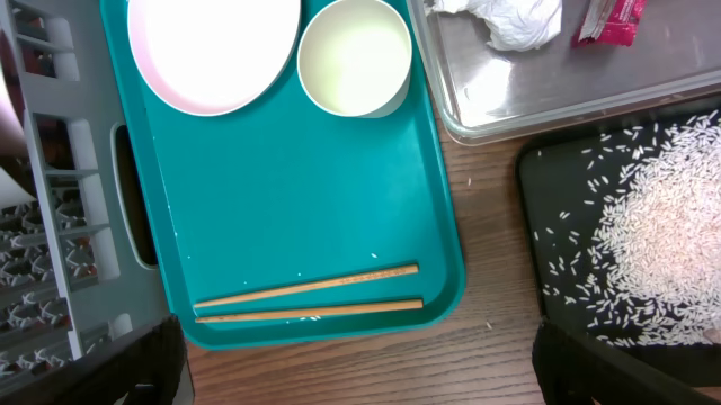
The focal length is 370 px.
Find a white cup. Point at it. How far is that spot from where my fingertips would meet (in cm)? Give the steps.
Where the fingertips would meet: pixel (356, 335), depth ~ 9.5 cm
White cup: pixel (356, 48), depth ~ 24.1 cm
Forward = object depth - fingertip depth = 24.1 - 9.5 = 14.6 cm
Right of the fingertips ~ 0.0 cm
Down from the fingertips ~ -13.5 cm
Total distance = sqrt(forward**2 + right**2 + down**2) = sqrt(14.6**2 + 0.0**2 + (-13.5)**2) = 19.9 cm
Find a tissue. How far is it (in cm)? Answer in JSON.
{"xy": [522, 20], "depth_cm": 24.9}
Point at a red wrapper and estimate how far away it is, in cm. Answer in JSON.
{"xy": [610, 27], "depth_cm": 22.9}
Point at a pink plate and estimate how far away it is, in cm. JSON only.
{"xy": [211, 45], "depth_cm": 35.5}
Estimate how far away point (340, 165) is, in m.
0.334
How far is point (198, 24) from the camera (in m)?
0.356
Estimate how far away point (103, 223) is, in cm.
34.4
